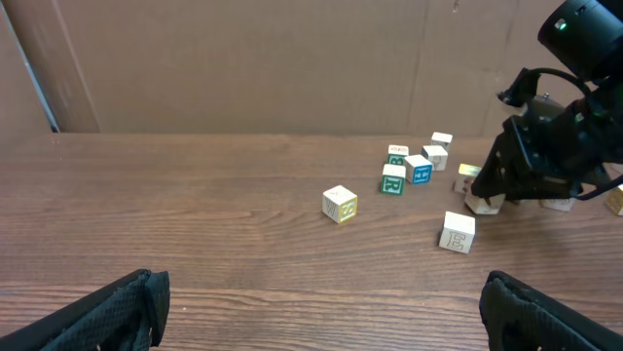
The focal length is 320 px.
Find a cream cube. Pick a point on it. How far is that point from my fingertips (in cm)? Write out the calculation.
Where the fingertips would meet: pixel (309, 288), depth ~ 9.5 cm
Cream cube: pixel (433, 152), depth ~ 48.8 cm
Ahead = object depth - fingertip depth = 48.8 - 9.5 = 39.3 cm
Right of the fingertips ~ 18.8 cm
Down from the fingertips ~ -7.1 cm
Total distance = sqrt(ahead**2 + right**2 + down**2) = sqrt(39.3**2 + 18.8**2 + (-7.1)**2) = 44.1 cm
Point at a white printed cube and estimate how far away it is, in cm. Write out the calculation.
Location: (459, 224)
Edges: (454, 250), (462, 215)
Apparent size = sqrt((462 - 454)**2 + (250 - 215)**2) = 36 px
True size ~ 3.8 cm
Distance from the camera = focal length * true size / apparent size = 320 * 3.8 / 36 = 33.8 cm
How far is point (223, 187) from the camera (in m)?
0.458
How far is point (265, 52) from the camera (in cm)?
57.7
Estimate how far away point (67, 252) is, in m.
0.344
